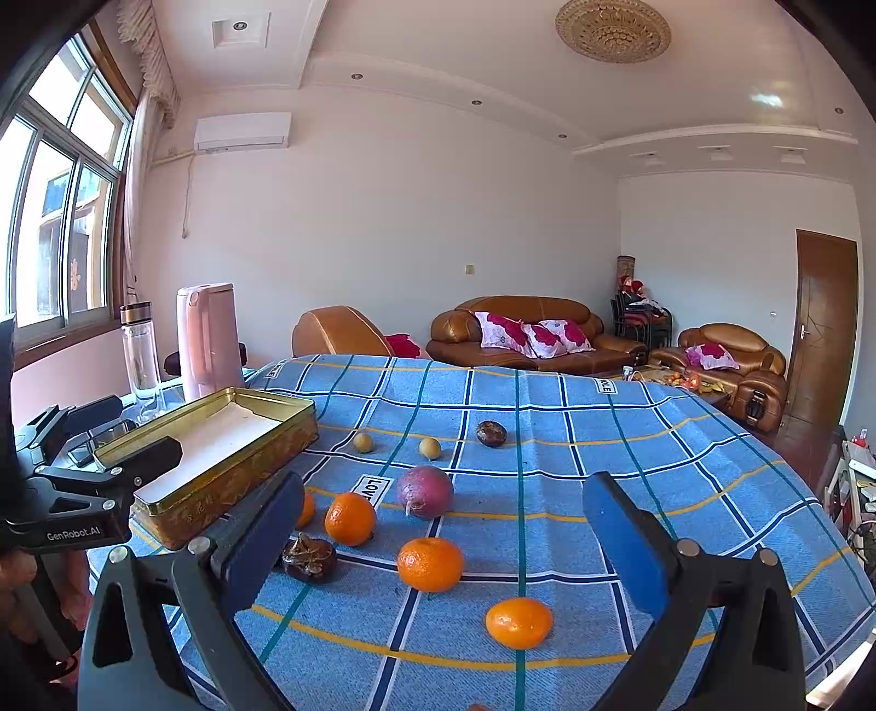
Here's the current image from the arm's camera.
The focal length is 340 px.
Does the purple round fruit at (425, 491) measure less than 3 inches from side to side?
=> yes
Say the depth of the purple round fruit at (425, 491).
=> 10.9 inches
